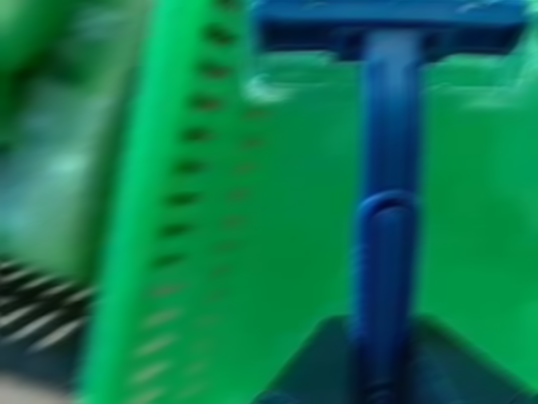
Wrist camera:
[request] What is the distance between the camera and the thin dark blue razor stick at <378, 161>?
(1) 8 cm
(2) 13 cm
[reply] 1
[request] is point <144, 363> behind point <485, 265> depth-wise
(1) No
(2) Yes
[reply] 1
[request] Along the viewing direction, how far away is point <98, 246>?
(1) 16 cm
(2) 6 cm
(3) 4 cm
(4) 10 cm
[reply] 1
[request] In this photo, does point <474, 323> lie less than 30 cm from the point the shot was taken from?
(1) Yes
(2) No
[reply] 1
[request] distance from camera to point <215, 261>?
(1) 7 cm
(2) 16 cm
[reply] 2
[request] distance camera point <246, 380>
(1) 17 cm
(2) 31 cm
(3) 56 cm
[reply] 1
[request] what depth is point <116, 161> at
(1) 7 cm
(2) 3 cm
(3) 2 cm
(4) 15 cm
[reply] 4
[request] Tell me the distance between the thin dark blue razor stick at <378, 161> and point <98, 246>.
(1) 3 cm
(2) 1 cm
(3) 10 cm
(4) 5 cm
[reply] 3
